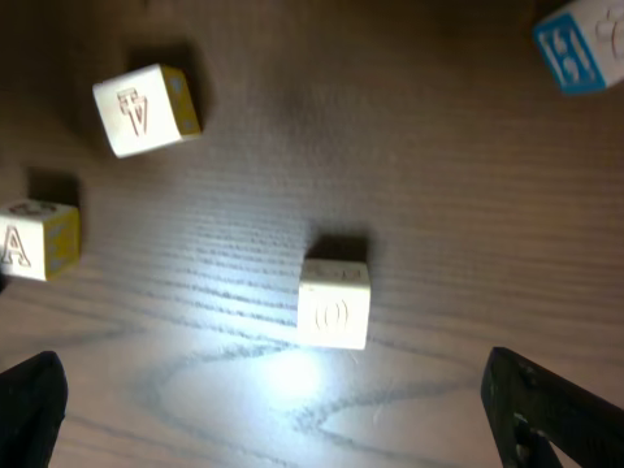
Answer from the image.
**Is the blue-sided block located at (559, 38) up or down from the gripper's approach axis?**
Up.

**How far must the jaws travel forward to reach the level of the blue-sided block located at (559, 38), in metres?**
0.099 metres.

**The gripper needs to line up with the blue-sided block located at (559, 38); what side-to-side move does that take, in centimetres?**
10.8 centimetres right.

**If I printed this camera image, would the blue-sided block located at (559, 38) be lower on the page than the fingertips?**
No.

